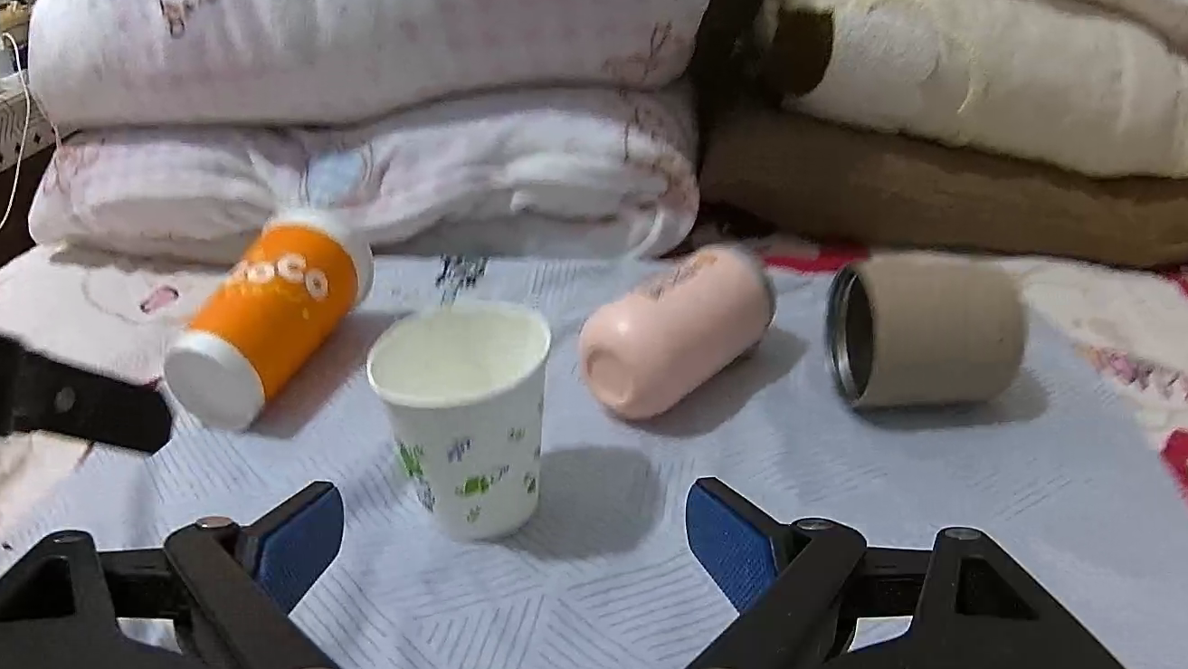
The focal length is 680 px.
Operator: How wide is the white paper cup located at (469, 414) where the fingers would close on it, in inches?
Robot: 2.3
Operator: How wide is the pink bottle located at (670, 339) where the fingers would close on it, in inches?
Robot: 2.3
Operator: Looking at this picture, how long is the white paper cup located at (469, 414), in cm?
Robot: 9.4
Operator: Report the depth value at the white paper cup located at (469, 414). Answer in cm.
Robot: 23.0
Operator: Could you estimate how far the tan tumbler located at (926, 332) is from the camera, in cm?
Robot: 28.4
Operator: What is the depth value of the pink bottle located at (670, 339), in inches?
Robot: 12.3
